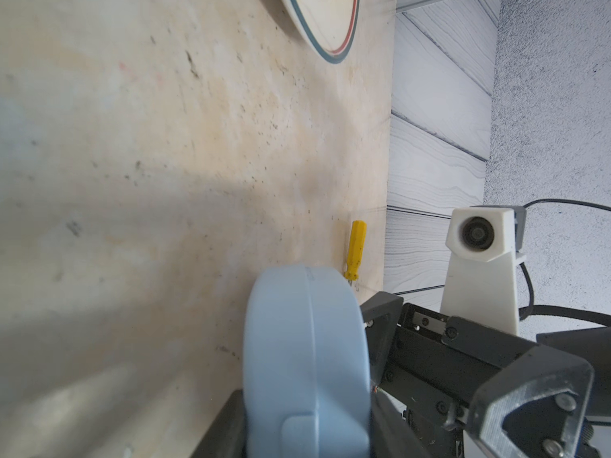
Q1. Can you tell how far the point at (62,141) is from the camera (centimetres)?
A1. Roughly 6.4 cm from the viewpoint.

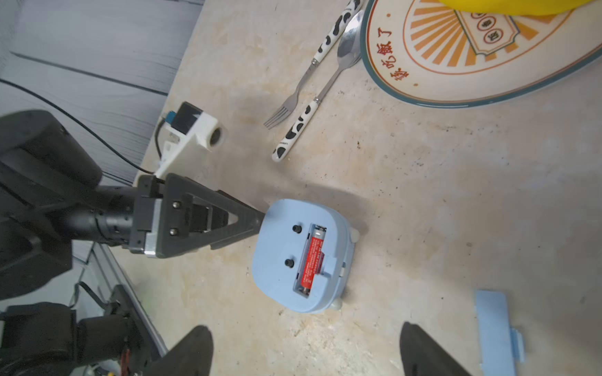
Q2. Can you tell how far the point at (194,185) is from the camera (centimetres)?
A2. Roughly 19.7 cm from the viewpoint.

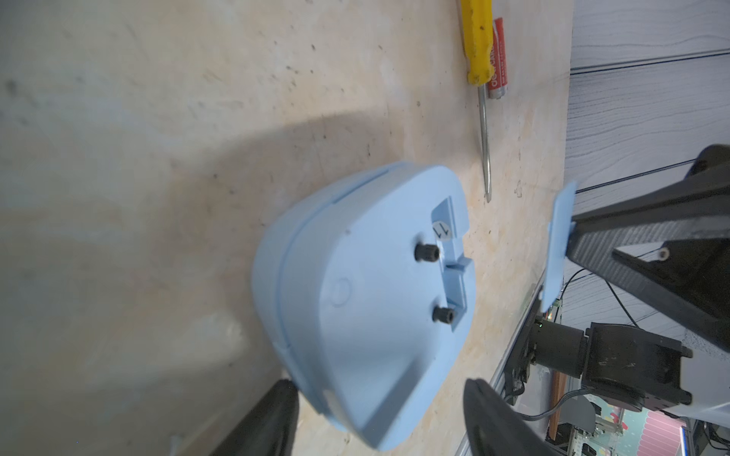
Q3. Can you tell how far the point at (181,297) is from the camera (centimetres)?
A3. Roughly 7.0 cm from the viewpoint.

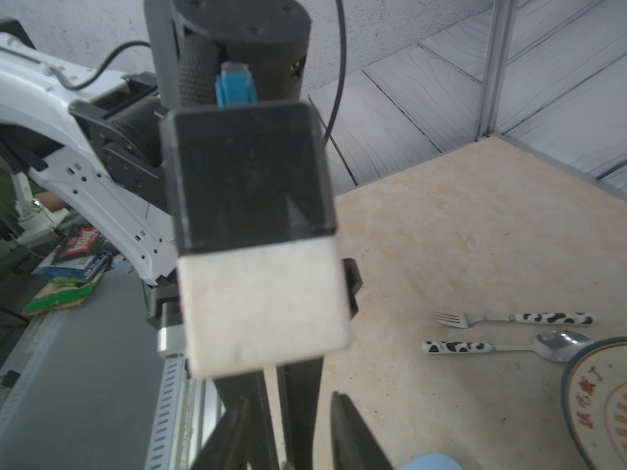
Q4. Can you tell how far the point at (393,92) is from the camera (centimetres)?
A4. Roughly 63.9 cm from the viewpoint.

